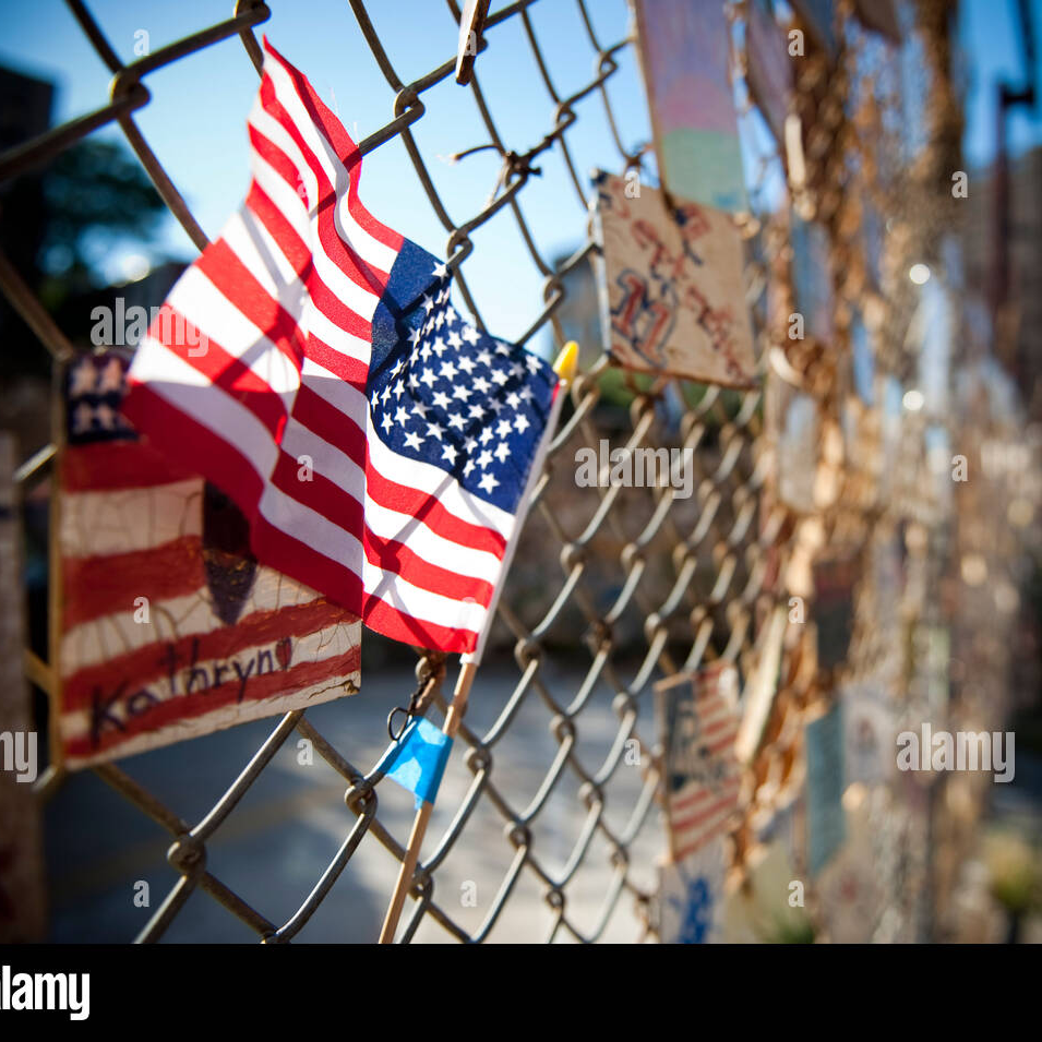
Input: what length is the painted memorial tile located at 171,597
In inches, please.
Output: I make the painted memorial tile located at 171,597 about 4.2 inches.
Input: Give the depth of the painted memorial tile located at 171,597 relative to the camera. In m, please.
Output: Roughly 0.246 meters.
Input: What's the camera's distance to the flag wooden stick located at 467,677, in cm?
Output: Approximately 33.1 centimeters.
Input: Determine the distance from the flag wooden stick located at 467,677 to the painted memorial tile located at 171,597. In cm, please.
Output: 11.4 centimeters or so.
